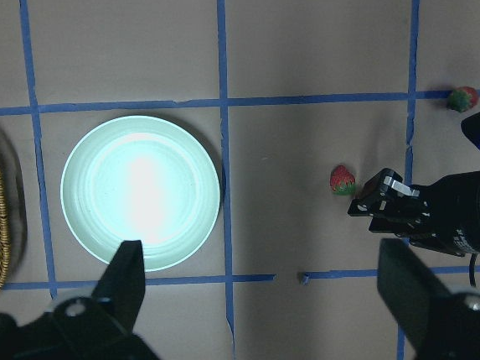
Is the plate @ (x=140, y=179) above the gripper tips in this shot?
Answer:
yes
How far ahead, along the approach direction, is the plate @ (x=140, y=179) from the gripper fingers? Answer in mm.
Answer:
331
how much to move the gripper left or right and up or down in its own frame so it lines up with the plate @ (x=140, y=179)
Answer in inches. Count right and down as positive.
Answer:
(-5.3, 2.3)
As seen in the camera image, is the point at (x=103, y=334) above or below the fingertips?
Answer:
below
